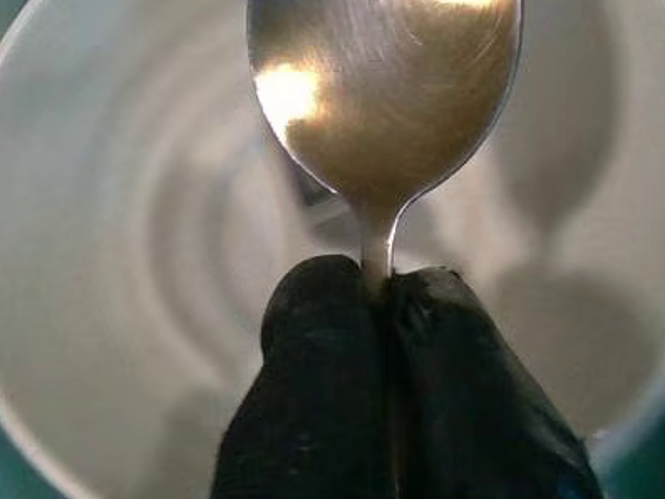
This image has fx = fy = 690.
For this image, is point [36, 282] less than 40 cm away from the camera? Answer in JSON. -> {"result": true}
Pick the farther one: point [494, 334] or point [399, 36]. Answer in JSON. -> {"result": "point [399, 36]"}
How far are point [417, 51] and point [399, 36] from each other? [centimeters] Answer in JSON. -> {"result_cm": 0.4}
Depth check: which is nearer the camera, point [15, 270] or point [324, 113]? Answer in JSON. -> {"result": "point [324, 113]"}
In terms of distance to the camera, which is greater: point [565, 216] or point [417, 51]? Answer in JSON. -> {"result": "point [565, 216]"}
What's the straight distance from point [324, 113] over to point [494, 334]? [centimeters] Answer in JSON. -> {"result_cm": 4.9}
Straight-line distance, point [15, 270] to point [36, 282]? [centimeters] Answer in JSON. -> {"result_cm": 0.6}
